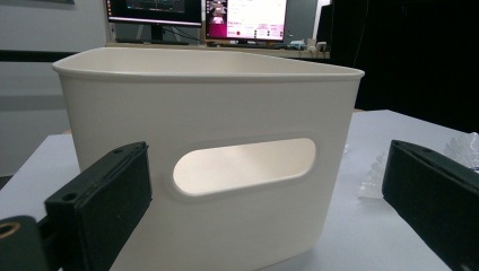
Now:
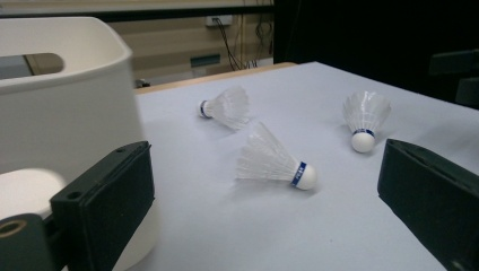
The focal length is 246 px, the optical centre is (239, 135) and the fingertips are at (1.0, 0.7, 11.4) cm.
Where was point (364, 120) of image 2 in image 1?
[477, 159]
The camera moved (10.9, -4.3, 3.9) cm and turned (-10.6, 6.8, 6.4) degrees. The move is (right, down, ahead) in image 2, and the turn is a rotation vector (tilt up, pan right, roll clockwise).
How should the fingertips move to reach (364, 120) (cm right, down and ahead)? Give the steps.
In image 1: (477, 159)
Lens distortion: small
Without the rotation = (477, 159) rotated by (10.6, -6.8, -6.4) degrees = (426, 90)
Parallax in x = 426 - 364 = 62 px
Pixels from centre = 426 - 239 = 187 px
Depth = (focal length · move right - pixels from centre · move ahead) / parallax = (246 · 10.9 - 187 · 3.9) / 62 = (2681.4 - 729.3) / 62 = 1952.1 / 62 = 31.5 cm
Right of the camera = (x - centre x) · depth / focal length = (364 - 239) · 31.5 / 246 = 16.0 cm
Down from the camera = (y - centre y) · depth / focal length = (120 - 135) · 31.5 / 246 = -1.9 cm
Offset = (right, down, depth) - fingertips = (16.0, -1.9, 31.5) - (1.0, 0.7, 11.4) = (15.0, -2.6, 20.1) cm
Between the fingers? no
